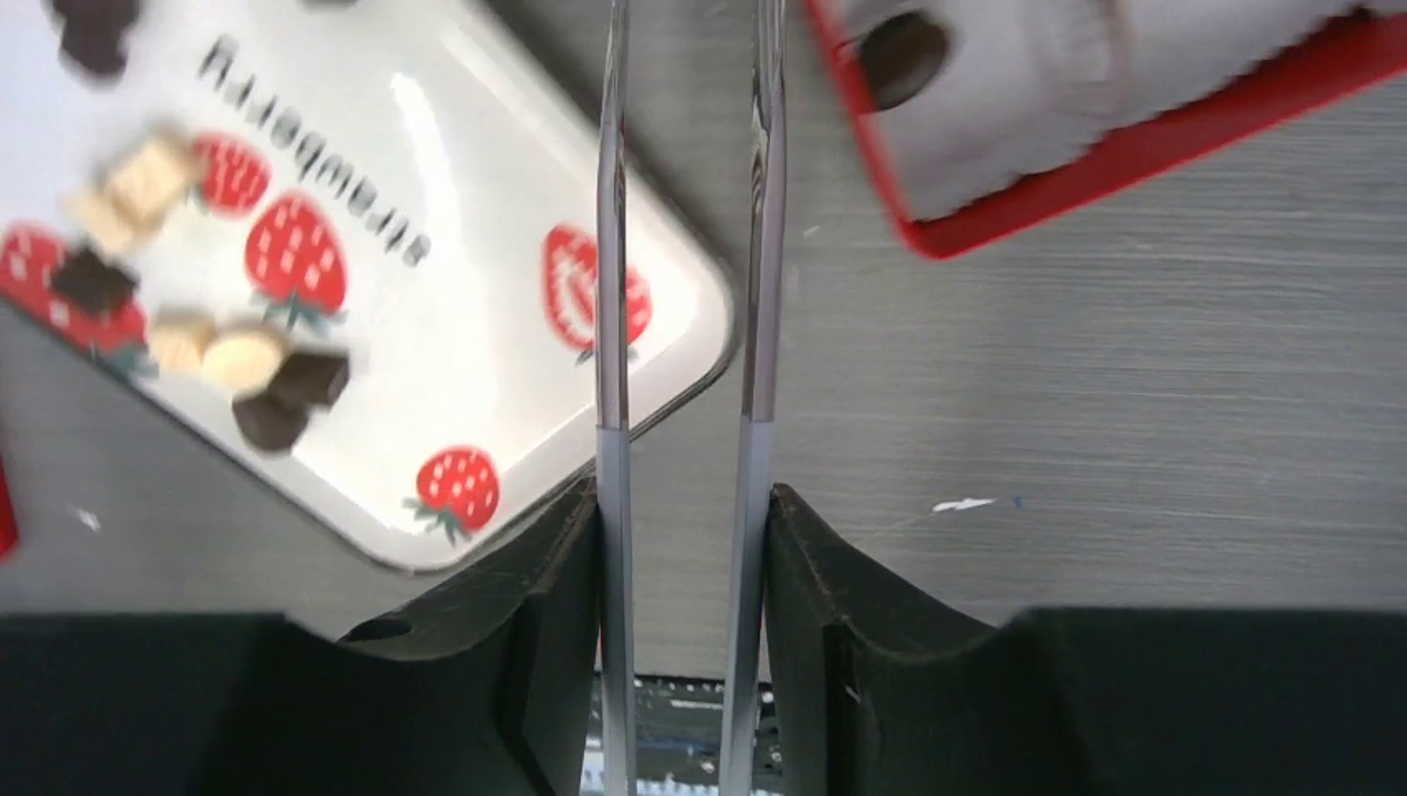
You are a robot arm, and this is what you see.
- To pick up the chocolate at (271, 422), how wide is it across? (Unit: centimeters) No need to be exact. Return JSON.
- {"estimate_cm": 3}
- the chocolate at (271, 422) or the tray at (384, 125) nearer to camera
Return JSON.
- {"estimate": "tray"}
